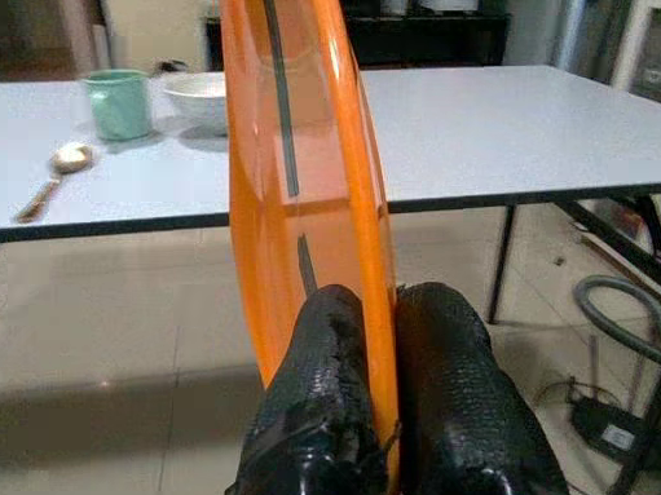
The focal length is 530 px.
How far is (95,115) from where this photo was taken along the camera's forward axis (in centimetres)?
67.3

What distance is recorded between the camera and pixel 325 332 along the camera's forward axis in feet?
0.24

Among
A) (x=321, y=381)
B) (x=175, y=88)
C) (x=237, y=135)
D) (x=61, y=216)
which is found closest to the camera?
(x=321, y=381)

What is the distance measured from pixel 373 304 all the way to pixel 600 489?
113.9cm

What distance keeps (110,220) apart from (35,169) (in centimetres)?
18.3

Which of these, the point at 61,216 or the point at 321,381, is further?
the point at 61,216

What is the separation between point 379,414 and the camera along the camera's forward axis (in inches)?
2.59

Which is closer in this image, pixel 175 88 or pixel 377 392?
pixel 377 392

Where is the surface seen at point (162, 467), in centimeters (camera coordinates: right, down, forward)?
(-32.8, 43.0, 101.8)

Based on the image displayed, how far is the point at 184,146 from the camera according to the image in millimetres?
652

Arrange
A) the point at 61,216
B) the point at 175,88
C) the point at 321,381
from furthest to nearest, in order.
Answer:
the point at 175,88
the point at 61,216
the point at 321,381

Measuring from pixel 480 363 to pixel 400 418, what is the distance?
0.041ft

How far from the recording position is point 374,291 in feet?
0.23

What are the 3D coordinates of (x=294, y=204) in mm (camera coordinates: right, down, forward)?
(-10, -12, 152)

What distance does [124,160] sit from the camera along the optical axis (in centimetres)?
61.3

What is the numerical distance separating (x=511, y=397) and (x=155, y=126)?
2.419ft

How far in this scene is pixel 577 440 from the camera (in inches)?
42.40

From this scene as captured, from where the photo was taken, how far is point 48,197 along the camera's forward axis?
525 mm

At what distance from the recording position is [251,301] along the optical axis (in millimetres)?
209

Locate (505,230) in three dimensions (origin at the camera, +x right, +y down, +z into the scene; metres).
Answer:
(0.418, -0.039, 1.251)

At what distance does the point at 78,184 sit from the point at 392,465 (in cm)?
56.7

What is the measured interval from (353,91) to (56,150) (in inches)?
26.56
